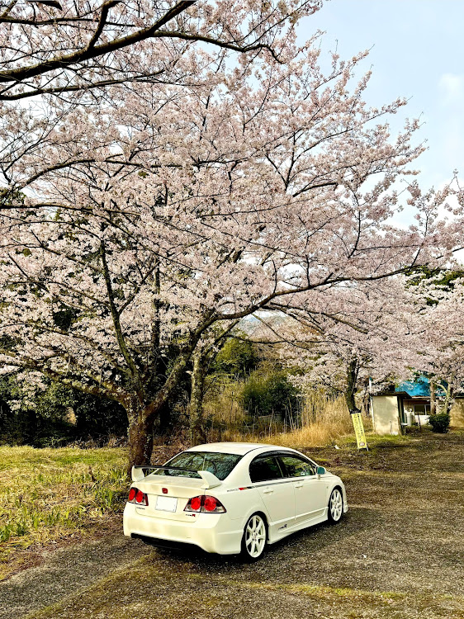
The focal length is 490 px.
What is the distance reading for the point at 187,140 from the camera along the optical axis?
7.54 metres

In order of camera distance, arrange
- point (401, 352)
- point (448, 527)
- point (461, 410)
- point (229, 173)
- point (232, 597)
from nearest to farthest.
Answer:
point (232, 597), point (448, 527), point (229, 173), point (401, 352), point (461, 410)

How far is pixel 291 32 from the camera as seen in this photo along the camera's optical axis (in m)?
7.38

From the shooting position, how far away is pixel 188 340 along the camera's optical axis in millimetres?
10109

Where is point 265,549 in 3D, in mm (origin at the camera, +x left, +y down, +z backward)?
(-390, 2797, -5715)

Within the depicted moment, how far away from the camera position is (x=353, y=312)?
11.2 metres

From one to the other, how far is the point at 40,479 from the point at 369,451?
30.5 ft

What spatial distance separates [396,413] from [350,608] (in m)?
15.1

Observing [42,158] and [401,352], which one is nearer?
[42,158]

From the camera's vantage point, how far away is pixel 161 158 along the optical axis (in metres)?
6.67

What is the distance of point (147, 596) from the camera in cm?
445

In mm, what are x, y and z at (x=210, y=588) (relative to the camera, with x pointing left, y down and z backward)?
(197, 2610, -4590)

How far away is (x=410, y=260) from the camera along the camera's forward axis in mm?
9297

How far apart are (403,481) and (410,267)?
15.4ft

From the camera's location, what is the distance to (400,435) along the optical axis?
1800 cm

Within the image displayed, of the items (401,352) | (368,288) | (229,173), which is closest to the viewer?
(229,173)

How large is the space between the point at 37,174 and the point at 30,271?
574 centimetres

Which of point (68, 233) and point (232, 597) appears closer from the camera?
point (232, 597)

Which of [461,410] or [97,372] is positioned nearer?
[97,372]

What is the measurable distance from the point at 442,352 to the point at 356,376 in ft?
18.0

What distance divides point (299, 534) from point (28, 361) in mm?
7821

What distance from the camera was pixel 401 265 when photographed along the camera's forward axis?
9695 mm

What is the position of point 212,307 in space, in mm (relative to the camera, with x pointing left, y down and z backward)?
(377, -40, -9516)
